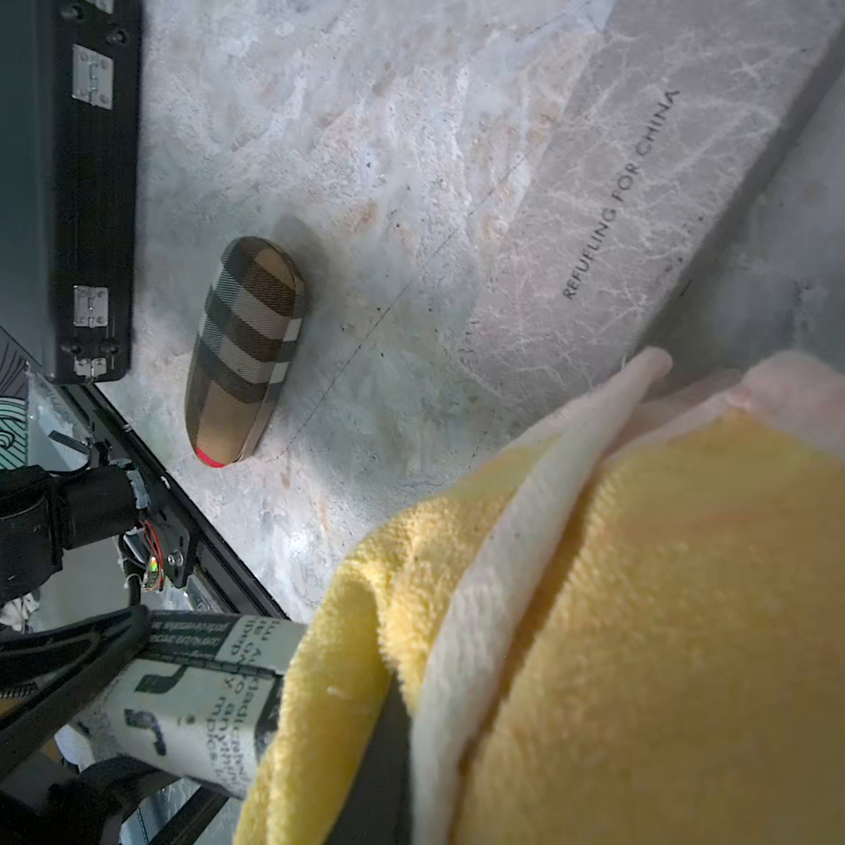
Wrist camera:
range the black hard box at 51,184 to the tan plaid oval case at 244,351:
9.2 inches
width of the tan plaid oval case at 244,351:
2.5 inches
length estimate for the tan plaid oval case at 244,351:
6.2 inches
